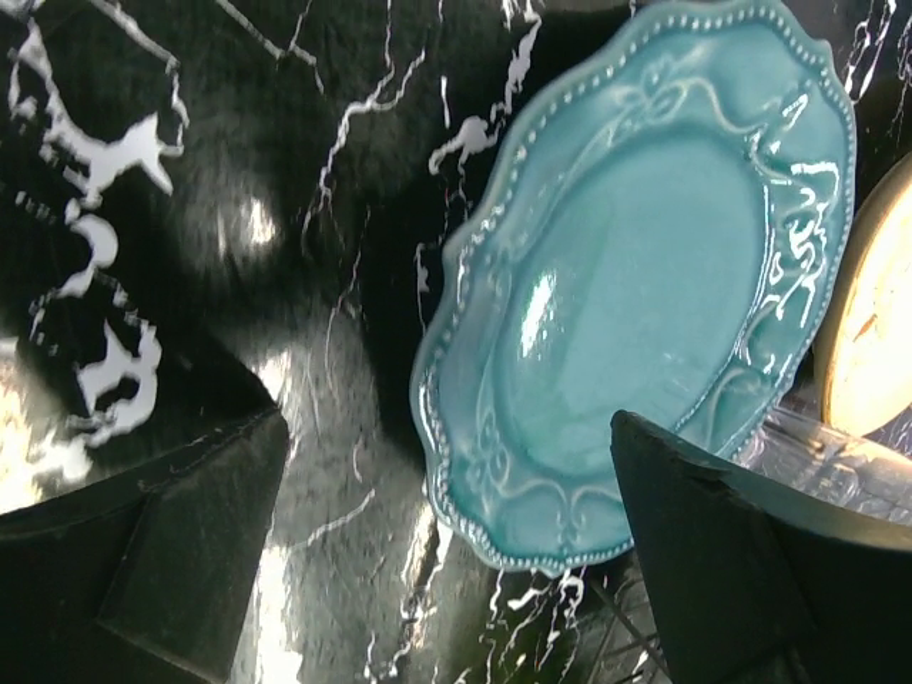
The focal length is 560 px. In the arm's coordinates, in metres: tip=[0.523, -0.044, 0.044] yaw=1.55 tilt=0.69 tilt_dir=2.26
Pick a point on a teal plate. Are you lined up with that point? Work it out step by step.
Teal plate: at (644, 262)
Where the gripper would land if lowered straight down: (442, 411)
Error right in the image ≈ 0.097 m
Error up in the image ≈ 0.024 m
Image right, in the arm's axes = (cos(yaw), sin(yaw)) = (cos(1.55), sin(1.55)) = (0.021, 1.000)
Image up, in the arm's axes = (-sin(yaw), cos(yaw)) = (-1.000, 0.021)
Move = error right · image right + error up · image up = 0.097 · (0.021, 1.000) + 0.024 · (-1.000, 0.021) = (-0.022, 0.098) m
New position = tip + move = (0.523, -0.044) + (-0.022, 0.098) = (0.501, 0.054) m
Distance to move = √((-0.022)² + 0.098²) = 0.100 m
Lined up (within 0.02 m)? 0.100 ≥ 0.02, so no
